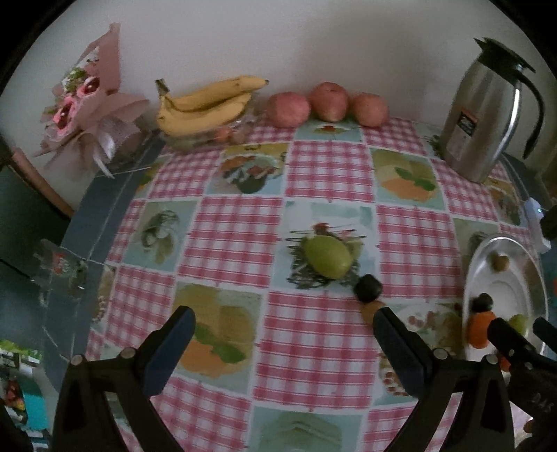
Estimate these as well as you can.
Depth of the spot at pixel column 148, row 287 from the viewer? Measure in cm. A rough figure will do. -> 25 cm
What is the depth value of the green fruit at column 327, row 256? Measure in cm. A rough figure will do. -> 20 cm
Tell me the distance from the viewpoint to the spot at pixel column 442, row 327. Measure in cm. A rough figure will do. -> 18 cm
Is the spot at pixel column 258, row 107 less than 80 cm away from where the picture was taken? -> yes
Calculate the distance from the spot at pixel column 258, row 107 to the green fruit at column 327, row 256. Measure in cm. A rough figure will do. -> 34 cm
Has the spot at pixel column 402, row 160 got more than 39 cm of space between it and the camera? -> no
